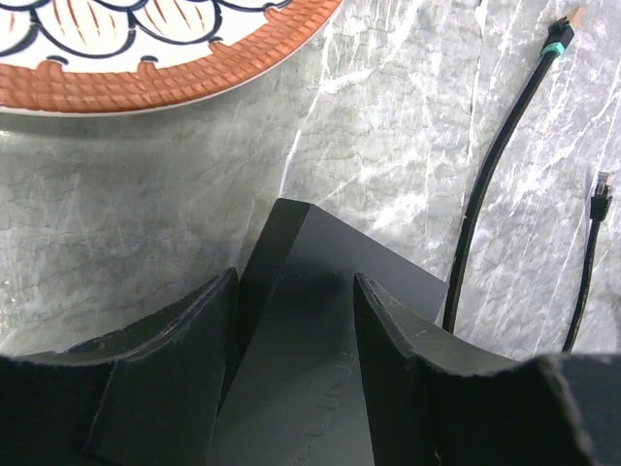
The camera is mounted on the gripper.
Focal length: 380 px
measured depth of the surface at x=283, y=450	150 mm
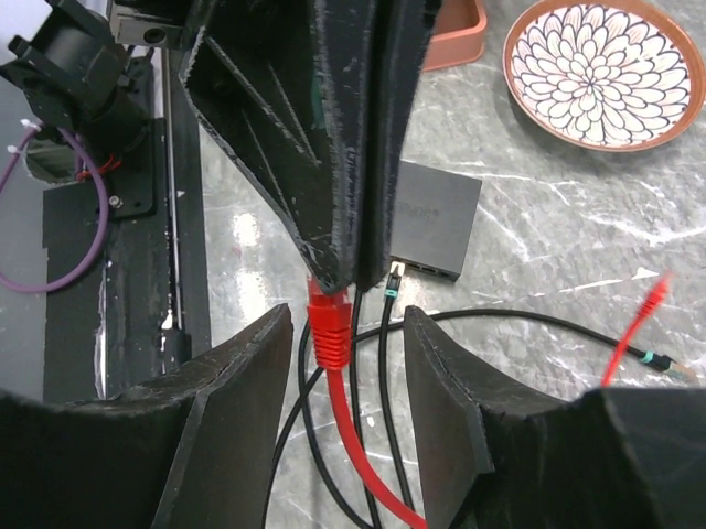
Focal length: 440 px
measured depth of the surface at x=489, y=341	397 mm
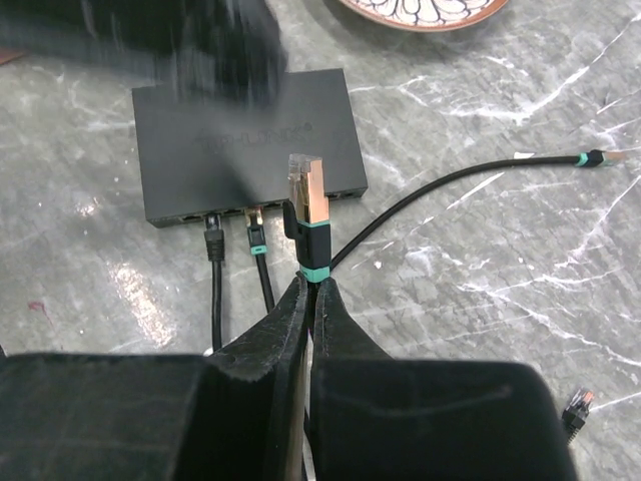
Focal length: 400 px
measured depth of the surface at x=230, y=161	283 mm
